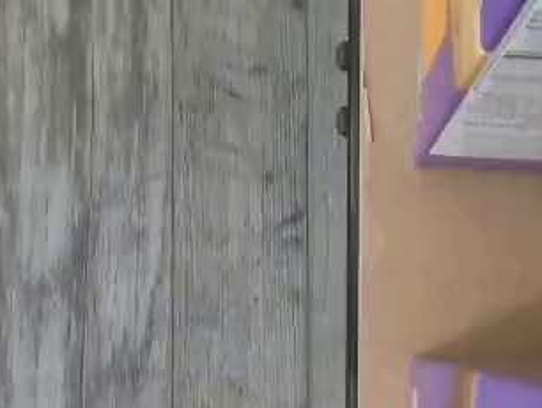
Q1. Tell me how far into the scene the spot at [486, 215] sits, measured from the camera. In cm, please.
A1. Roughly 30.9cm from the viewpoint.

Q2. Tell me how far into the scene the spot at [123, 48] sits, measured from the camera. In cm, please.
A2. Roughly 38.8cm from the viewpoint.

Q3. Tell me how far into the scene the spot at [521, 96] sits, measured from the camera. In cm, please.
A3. Roughly 21.2cm from the viewpoint.

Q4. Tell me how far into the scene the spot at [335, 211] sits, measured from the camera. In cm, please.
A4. Roughly 37.9cm from the viewpoint.

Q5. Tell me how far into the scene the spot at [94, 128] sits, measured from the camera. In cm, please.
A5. Roughly 38.5cm from the viewpoint.

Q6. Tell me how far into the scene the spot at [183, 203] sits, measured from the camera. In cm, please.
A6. Roughly 38.1cm from the viewpoint.

